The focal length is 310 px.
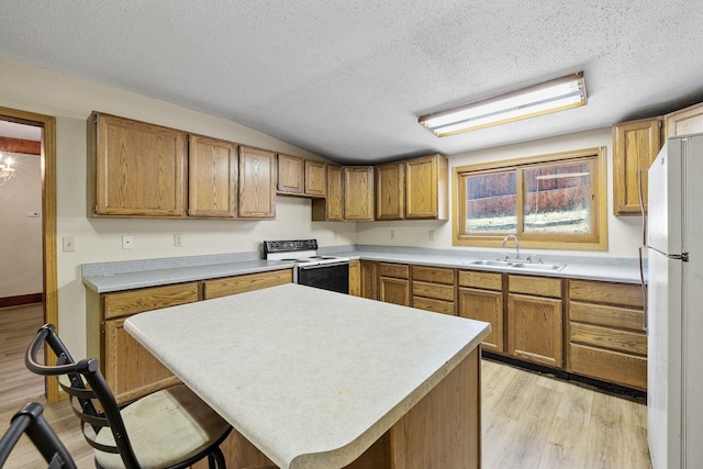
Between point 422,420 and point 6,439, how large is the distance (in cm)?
81

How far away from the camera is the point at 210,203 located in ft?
9.33

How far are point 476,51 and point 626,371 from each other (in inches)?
95.8

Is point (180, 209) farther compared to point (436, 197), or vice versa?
point (436, 197)

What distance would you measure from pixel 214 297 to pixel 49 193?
4.50 ft

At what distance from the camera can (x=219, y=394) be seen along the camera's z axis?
27.3 inches

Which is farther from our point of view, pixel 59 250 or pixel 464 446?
pixel 59 250

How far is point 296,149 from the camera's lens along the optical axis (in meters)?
3.90

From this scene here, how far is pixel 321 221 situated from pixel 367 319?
2.97 metres

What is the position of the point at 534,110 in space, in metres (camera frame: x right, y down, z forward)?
(1.39, -0.94, 2.35)

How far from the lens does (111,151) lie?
229 cm

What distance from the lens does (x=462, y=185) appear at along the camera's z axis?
3719 mm

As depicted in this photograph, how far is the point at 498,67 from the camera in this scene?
1965 mm

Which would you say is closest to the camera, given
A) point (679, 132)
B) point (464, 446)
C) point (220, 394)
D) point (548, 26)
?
point (220, 394)

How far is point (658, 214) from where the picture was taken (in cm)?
141

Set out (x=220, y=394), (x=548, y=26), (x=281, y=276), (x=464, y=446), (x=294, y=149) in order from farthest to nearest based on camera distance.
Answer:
(x=294, y=149)
(x=281, y=276)
(x=548, y=26)
(x=464, y=446)
(x=220, y=394)

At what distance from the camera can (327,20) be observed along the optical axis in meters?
1.69

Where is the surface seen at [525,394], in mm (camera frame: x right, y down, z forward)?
(1298, 1195, 2309)

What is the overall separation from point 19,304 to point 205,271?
4.34 meters

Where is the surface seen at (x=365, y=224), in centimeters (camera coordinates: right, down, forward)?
(21, -15, 464)

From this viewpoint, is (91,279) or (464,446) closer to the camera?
(464,446)

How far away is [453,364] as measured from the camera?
0.88m

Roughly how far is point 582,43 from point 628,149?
119 cm
